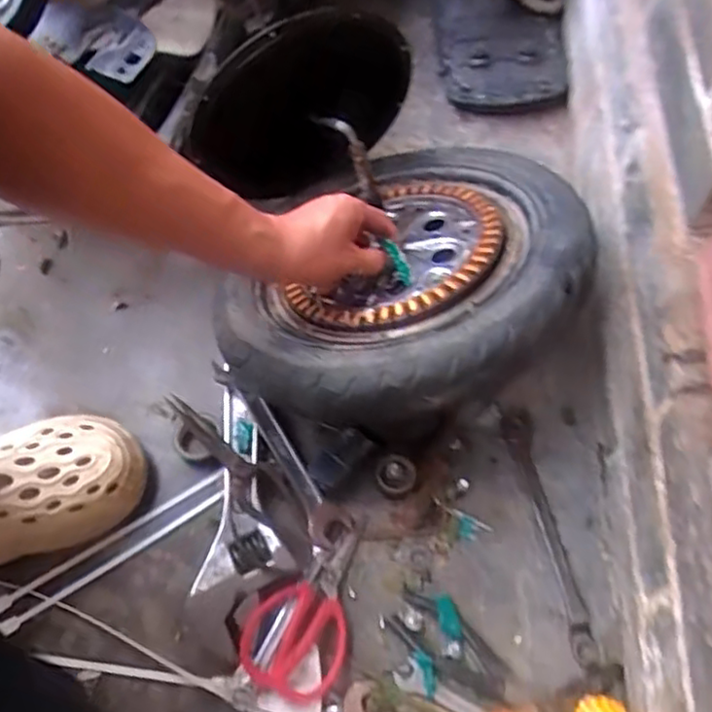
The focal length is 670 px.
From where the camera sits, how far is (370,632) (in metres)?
0.587

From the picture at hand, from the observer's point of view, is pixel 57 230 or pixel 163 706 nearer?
pixel 163 706

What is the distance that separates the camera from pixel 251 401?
0.659 m

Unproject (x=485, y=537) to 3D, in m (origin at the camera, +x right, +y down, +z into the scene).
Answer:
(0.120, 0.167, 0.619)

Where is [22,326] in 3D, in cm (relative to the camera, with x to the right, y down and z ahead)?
(-35.9, -3.2, 72.5)

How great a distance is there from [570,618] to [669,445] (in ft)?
0.632

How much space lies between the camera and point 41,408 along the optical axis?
0.699 meters

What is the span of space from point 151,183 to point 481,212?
318mm

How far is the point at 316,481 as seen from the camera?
619 mm

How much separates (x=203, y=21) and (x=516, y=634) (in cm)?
70.7

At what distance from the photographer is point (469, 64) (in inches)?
34.67

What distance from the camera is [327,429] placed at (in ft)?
2.195

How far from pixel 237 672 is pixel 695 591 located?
1.161 ft

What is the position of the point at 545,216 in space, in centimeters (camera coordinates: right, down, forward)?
(16.6, -12.3, 59.1)

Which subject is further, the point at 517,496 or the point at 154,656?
the point at 517,496

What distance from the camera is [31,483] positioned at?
1.929 feet

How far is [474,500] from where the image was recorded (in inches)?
24.82

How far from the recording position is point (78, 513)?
1.963 ft

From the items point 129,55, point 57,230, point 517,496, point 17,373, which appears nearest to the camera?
point 129,55

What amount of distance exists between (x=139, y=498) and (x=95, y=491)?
0.140 ft

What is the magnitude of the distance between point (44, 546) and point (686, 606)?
0.526 meters

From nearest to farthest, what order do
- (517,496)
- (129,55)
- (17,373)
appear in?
(129,55)
(517,496)
(17,373)
